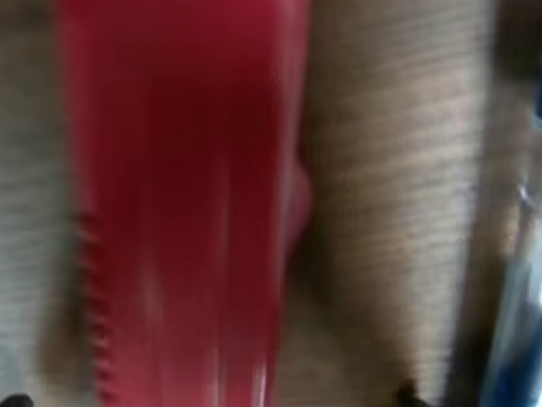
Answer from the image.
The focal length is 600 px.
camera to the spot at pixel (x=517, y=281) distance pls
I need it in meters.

Its depth is about 0.078 m.

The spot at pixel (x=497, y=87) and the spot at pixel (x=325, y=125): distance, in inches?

About 0.8 in apart.

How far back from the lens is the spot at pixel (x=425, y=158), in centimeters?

I'd estimate 7.4 cm.

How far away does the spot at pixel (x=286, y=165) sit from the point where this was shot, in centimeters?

Roughly 6.5 cm.

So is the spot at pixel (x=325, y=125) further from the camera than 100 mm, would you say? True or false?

False

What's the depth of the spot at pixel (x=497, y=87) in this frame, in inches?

About 2.7 in from the camera.

